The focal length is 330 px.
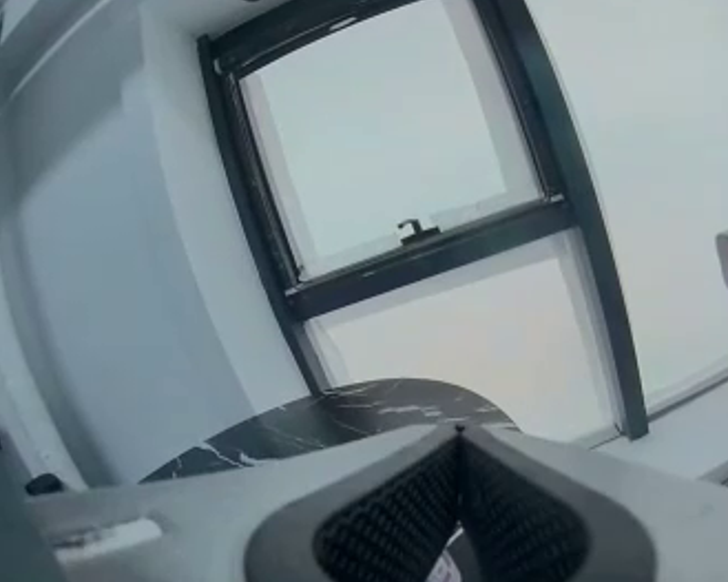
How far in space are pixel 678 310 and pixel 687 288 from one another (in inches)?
3.23

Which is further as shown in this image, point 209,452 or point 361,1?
point 361,1

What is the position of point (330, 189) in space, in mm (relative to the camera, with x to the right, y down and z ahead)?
(-107, -303, 999)

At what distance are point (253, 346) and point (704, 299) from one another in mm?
1411

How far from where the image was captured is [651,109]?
68.0 cm

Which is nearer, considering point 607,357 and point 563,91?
point 563,91

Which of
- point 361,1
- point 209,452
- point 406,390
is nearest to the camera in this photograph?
point 406,390

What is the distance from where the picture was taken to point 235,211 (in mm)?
961

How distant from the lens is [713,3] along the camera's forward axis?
50.0cm

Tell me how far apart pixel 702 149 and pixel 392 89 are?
3.394 feet

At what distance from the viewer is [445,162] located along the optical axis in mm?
905

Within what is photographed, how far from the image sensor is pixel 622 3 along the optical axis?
624 mm

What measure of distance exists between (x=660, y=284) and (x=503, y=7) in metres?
0.982

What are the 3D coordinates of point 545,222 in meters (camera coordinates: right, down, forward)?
(0.492, -0.187, 0.808)

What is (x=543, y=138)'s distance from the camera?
2.478 feet

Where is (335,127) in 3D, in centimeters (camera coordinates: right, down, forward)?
(-10.3, -48.3, 94.9)

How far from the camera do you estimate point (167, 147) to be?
74.0cm

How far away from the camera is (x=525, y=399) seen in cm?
99.2

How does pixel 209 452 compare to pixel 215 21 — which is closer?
pixel 209 452

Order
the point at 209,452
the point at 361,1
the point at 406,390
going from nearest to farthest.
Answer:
the point at 406,390 → the point at 209,452 → the point at 361,1

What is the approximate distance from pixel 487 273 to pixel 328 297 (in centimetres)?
47.2

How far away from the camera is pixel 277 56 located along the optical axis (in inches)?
35.30

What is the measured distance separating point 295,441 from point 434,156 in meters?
0.798
